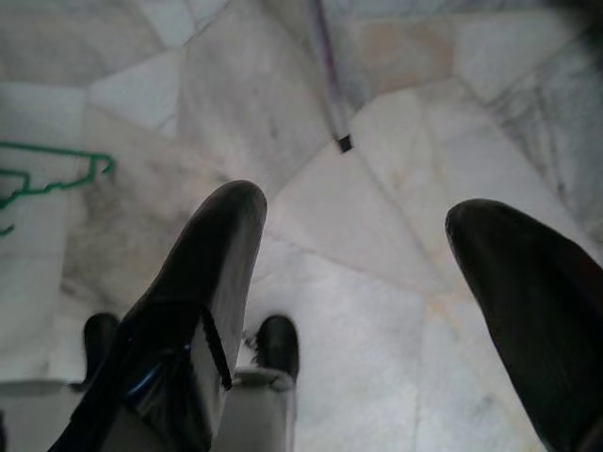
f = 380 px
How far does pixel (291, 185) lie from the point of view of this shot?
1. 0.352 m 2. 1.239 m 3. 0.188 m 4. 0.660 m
4.
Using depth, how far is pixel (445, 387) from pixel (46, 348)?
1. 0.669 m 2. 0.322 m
1.
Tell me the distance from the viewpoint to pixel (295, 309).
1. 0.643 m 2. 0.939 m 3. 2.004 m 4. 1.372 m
1.
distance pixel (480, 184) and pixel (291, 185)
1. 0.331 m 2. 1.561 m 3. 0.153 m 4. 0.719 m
1.
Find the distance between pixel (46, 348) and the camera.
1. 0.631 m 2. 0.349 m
1.
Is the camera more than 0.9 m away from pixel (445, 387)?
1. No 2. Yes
1.
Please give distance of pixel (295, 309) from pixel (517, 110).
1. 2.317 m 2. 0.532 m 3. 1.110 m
2.
